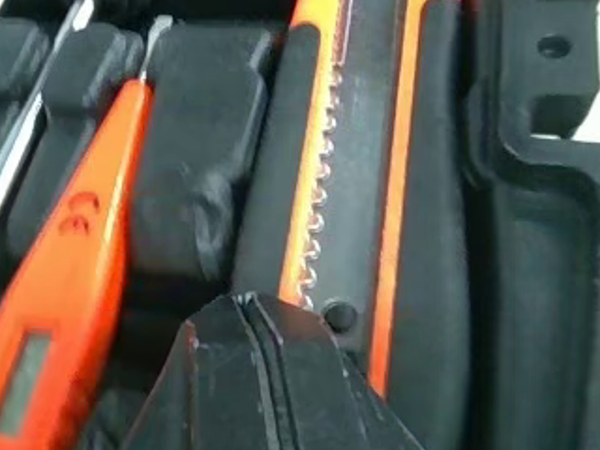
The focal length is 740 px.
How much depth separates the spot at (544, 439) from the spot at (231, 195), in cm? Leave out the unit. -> 2.3
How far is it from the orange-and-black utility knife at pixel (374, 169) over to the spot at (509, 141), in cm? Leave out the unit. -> 2.0
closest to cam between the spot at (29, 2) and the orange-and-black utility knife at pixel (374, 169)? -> orange-and-black utility knife at pixel (374, 169)
